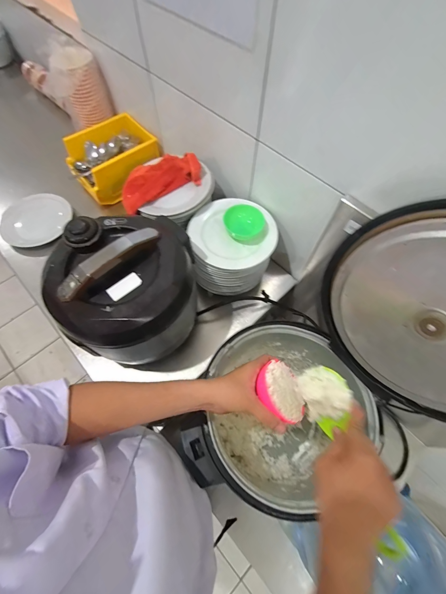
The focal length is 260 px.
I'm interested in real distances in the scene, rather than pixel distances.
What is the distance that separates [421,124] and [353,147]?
116 millimetres

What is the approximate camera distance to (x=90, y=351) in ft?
1.805

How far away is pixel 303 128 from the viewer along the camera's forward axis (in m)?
0.501

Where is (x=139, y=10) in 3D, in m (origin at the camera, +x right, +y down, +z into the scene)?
(-0.192, -0.656, 0.599)

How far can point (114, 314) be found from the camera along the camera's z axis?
45.4cm

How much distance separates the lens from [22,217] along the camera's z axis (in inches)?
40.69

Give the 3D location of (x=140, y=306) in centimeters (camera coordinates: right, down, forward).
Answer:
(-14.4, 1.6, 46.3)

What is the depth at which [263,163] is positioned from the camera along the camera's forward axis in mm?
695

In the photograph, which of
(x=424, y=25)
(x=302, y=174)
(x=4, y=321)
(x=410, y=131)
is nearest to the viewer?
(x=424, y=25)

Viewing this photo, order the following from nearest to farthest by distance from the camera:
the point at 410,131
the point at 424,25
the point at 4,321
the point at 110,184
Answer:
the point at 424,25
the point at 410,131
the point at 110,184
the point at 4,321

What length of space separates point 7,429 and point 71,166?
89.7 centimetres

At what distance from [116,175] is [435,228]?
87.4cm

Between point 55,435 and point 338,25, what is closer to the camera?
point 55,435

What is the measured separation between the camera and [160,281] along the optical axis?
48.7 cm

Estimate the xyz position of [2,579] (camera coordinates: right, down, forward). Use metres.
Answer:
(-0.148, 0.190, 0.181)

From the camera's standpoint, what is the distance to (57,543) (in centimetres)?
22.6

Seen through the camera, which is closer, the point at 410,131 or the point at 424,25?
the point at 424,25

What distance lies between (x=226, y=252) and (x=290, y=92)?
13.43 inches

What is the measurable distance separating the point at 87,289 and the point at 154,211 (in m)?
0.307

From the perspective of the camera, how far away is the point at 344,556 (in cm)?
27.7

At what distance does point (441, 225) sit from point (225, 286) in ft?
1.517

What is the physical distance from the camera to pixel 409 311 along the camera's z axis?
1.411ft

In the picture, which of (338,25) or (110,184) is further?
(110,184)
